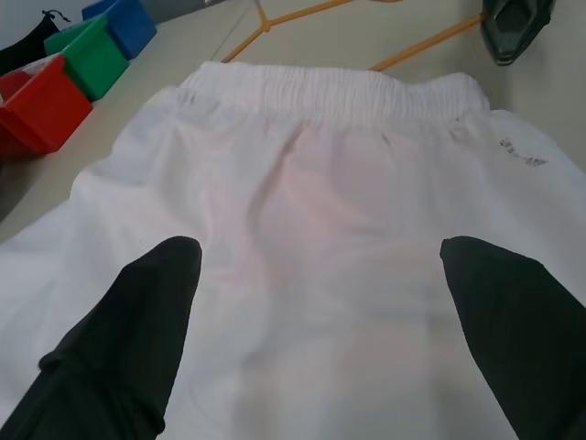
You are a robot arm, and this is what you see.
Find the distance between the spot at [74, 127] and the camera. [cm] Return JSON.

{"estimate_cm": 49.3}

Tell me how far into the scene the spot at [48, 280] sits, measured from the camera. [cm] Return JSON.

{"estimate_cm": 27.7}

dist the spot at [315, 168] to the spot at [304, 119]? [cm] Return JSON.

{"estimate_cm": 6.1}

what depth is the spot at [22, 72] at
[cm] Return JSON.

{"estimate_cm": 50.1}

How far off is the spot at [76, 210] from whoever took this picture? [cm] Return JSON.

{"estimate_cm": 28.8}

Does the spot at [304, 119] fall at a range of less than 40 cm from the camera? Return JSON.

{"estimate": true}

